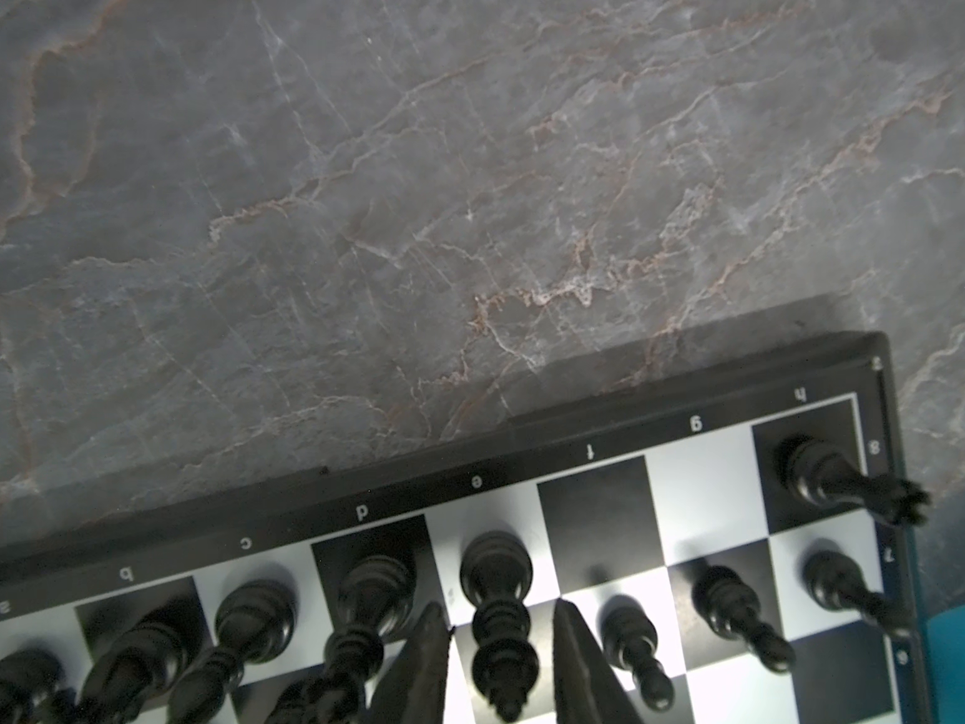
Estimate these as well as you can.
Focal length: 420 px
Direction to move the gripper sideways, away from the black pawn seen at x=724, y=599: left.
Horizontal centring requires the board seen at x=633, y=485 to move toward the left.
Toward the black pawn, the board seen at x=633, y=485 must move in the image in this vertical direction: down.
